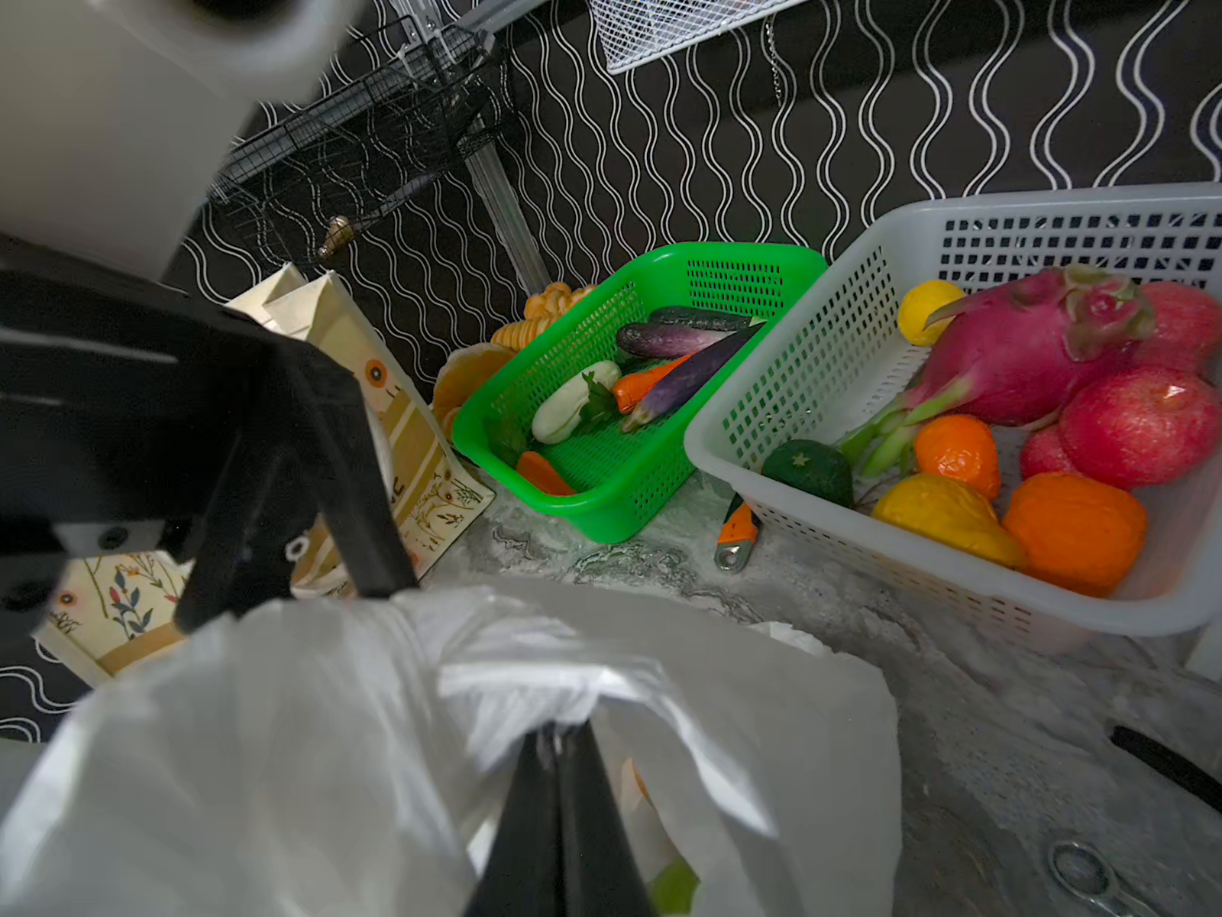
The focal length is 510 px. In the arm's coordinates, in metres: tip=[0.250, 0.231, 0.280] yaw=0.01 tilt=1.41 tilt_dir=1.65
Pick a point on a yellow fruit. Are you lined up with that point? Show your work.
Yellow fruit: at (938, 507)
Where the gripper would land if it went straight down: (552, 737)
Error right in the image: about 0.166 m
Error up in the image: about 0.167 m
Image right, in the arm's axes = (cos(yaw), sin(yaw)) = (cos(0.01), sin(0.01)) = (1.000, 0.010)
Image up, in the arm's axes = (-sin(yaw), cos(yaw)) = (-0.010, 1.000)
Move = error right * image right + error up * image up = 0.166 * (1.000, 0.010) + 0.167 * (-0.010, 1.000) = (0.164, 0.169) m
Goal = tip + move = (0.250, 0.231) + (0.164, 0.169) = (0.414, 0.400) m
Distance to move = sqrt(0.164^2 + 0.169^2) = 0.235 m
Lined up (within 0.02 m)? 0.235 >= 0.02, so no
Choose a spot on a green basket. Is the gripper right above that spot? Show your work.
Green basket: at (627, 472)
Where the gripper would land if it went straight down: (552, 737)
Error right in the image: about -0.006 m (as if seen from straight overhead; perspective puts the point's pixel right of the landing spot)
Error up in the image: about 0.263 m
Image right, in the arm's axes = (cos(yaw), sin(yaw)) = (cos(0.01), sin(0.01)) = (1.000, 0.010)
Image up, in the arm's axes = (-sin(yaw), cos(yaw)) = (-0.010, 1.000)
Move = error right * image right + error up * image up = -0.006 * (1.000, 0.010) + 0.263 * (-0.010, 1.000) = (-0.009, 0.263) m
Goal = tip + move = (0.250, 0.231) + (-0.009, 0.263) = (0.241, 0.494) m
Distance to move = sqrt((-0.009)^2 + 0.263^2) = 0.263 m
Lined up (within 0.02 m)? 0.263 >= 0.02, so no
